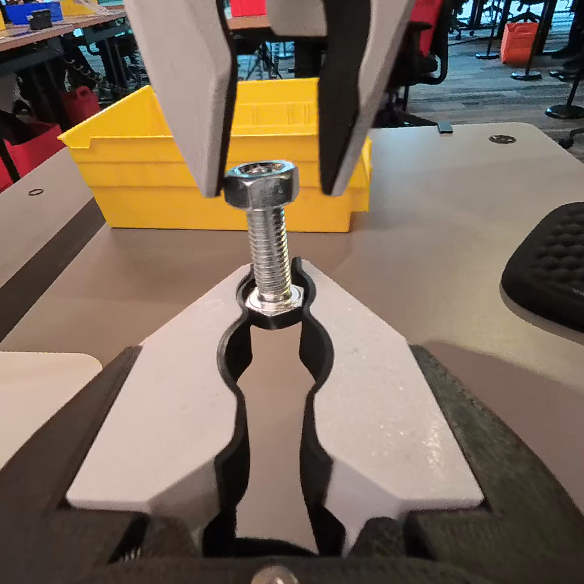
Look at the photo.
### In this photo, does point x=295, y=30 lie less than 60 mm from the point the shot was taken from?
no

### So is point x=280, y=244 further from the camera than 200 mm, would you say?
no

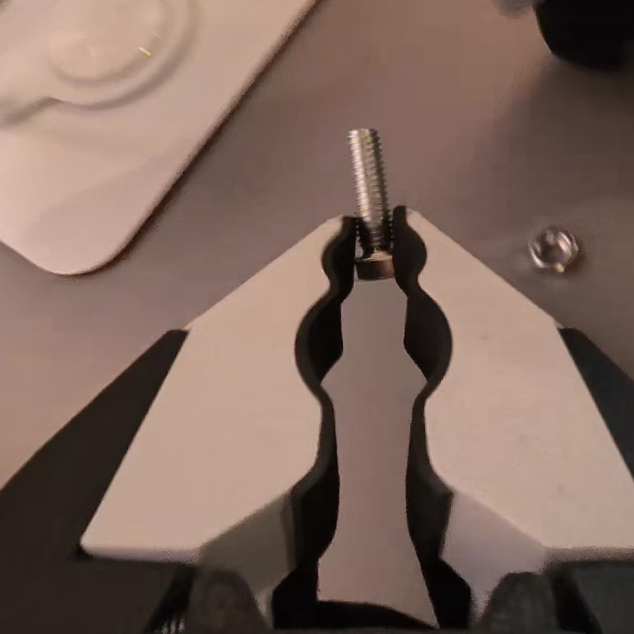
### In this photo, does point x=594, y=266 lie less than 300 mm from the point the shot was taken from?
yes

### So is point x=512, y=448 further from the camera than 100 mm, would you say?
no

